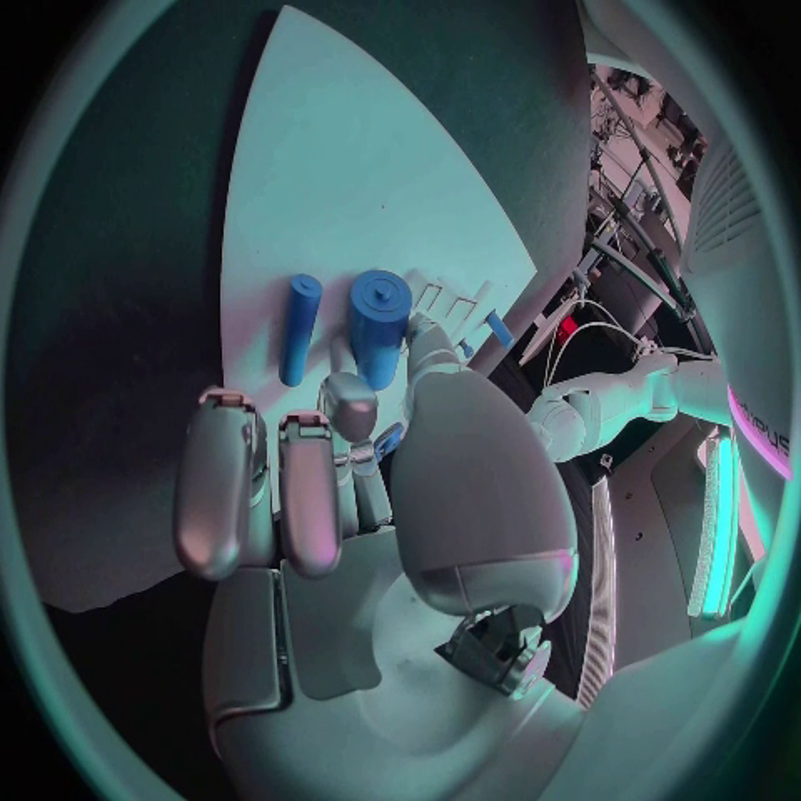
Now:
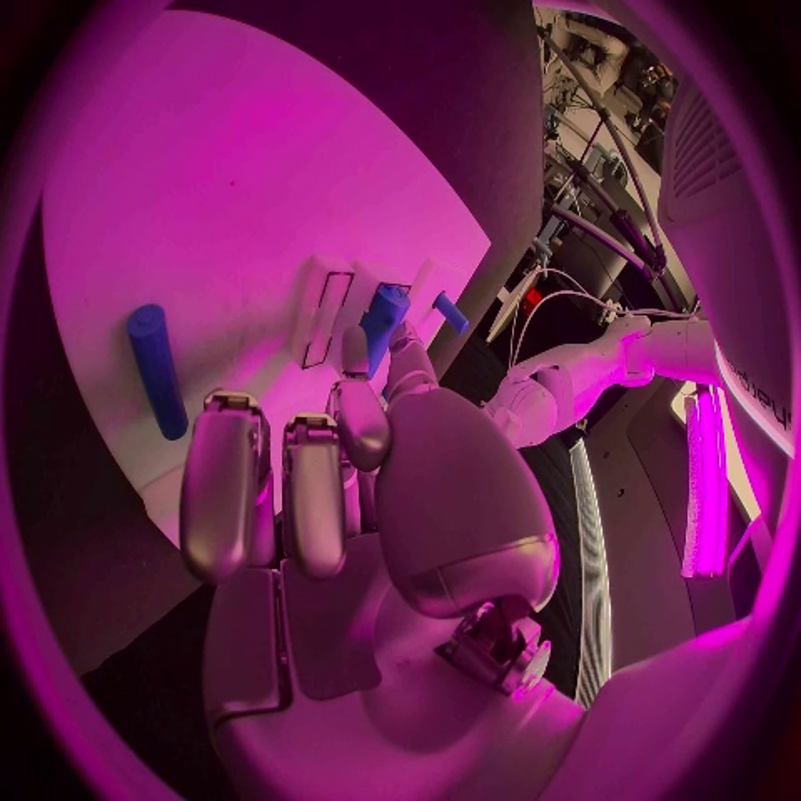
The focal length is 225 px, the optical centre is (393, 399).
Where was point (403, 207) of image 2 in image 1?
[477, 239]
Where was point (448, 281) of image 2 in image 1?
[499, 301]
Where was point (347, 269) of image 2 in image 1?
[437, 283]
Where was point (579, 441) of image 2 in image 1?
[603, 479]
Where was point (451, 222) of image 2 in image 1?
[508, 252]
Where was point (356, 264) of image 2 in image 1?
[440, 279]
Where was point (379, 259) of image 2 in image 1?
[455, 276]
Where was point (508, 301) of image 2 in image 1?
[543, 326]
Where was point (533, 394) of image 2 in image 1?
[564, 414]
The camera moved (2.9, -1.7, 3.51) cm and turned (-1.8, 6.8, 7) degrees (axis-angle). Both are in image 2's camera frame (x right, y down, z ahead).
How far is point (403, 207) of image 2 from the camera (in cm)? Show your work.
Same point in image 1: (477, 239)
Lens distortion: too large to triangulate
Depth by eye ≈ 12.0 cm
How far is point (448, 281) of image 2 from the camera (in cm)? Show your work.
Same point in image 1: (499, 301)
Lens distortion: too large to triangulate
Depth by eye ≈ 24.1 cm
